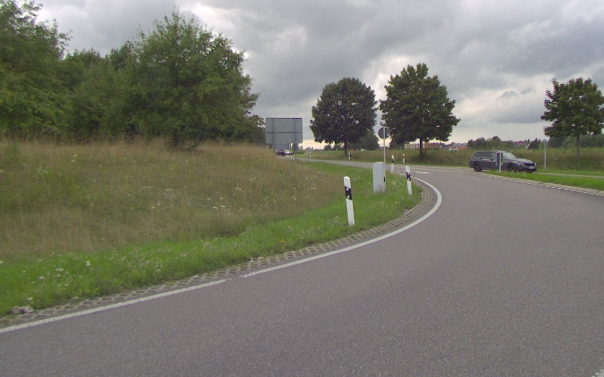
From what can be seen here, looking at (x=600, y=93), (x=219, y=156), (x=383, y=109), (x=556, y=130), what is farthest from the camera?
(x=383, y=109)

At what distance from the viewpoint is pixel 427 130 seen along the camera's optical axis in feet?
174

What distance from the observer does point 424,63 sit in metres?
55.2

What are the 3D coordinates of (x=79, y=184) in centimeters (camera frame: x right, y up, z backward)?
(-563, 11, -1253)

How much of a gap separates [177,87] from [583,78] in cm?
4217

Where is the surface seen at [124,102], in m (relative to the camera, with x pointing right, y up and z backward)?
(-8.00, 3.74, -22.01)

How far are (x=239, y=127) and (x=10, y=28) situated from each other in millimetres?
19313

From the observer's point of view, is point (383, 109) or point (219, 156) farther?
point (383, 109)

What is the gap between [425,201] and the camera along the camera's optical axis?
1488cm

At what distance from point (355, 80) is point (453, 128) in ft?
74.4

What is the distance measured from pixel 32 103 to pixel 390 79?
4559 centimetres

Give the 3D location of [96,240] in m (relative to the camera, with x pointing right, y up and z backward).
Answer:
(-4.04, -0.97, -9.79)

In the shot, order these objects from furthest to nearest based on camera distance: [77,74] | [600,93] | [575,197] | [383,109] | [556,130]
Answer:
[383,109], [556,130], [600,93], [77,74], [575,197]

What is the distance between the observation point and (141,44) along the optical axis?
22.4 m

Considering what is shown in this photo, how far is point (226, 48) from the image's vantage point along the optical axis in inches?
934

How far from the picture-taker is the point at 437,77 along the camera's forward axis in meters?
57.7

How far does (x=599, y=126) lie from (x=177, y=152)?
147ft

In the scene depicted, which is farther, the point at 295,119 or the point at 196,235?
the point at 295,119

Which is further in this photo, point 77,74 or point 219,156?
point 77,74

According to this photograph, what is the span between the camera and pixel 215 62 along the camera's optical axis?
22.5 meters

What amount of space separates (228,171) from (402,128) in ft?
132

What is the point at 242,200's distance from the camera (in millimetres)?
15053

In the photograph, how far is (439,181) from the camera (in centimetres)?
2258
